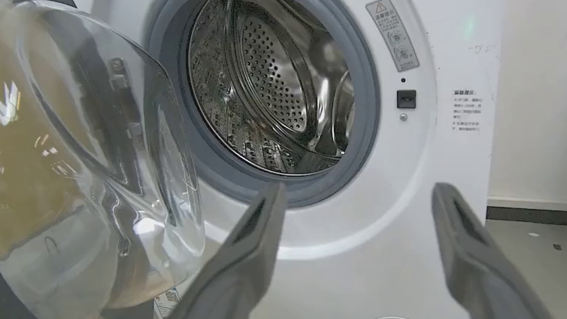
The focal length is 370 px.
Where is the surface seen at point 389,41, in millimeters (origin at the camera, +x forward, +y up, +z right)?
(400, 132, 117)

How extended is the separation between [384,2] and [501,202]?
0.73 meters

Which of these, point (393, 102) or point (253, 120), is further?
point (253, 120)

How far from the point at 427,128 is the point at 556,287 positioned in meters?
0.57

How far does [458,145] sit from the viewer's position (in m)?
0.39

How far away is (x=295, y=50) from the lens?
849mm

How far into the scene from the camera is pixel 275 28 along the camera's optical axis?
0.85 metres

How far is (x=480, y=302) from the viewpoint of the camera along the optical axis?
69 mm

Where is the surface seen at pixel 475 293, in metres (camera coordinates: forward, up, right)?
(0.072, -0.028, 0.040)

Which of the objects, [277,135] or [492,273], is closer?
[492,273]

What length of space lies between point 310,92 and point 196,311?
82.3cm

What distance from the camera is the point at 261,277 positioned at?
0.290 feet

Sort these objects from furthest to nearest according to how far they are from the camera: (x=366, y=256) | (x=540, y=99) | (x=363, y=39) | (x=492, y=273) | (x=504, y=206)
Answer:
(x=504, y=206)
(x=540, y=99)
(x=366, y=256)
(x=363, y=39)
(x=492, y=273)

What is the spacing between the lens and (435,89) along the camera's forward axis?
387mm

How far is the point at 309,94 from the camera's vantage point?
875 mm

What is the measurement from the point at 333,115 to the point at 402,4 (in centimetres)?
49.6

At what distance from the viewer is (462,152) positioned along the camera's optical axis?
393 millimetres

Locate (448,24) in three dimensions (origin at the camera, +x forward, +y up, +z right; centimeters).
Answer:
(35.0, 13.6, 16.4)

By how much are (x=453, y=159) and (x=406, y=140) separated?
0.205 ft

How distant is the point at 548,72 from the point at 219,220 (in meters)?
0.76

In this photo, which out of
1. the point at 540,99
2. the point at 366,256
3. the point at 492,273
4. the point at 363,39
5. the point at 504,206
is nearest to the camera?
the point at 492,273

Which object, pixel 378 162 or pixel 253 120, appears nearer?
pixel 378 162

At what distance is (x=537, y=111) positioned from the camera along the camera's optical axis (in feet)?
2.53
